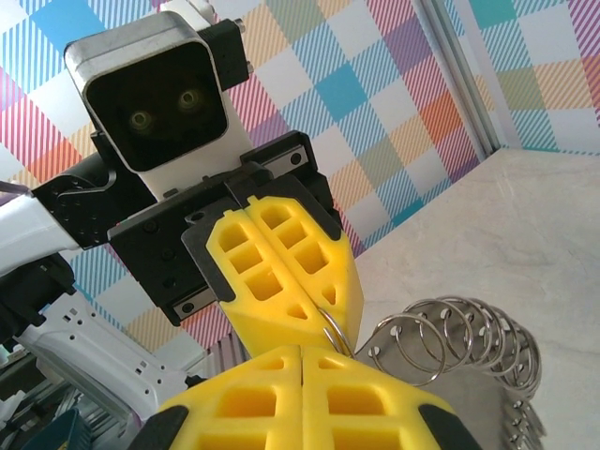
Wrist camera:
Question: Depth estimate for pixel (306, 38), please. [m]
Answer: 0.71m

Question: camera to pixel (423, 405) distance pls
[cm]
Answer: 6cm

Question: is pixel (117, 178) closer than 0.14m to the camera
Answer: nope

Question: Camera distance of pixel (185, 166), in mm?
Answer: 155mm

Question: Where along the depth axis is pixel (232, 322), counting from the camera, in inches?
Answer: 5in

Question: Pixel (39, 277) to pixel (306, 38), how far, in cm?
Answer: 60cm

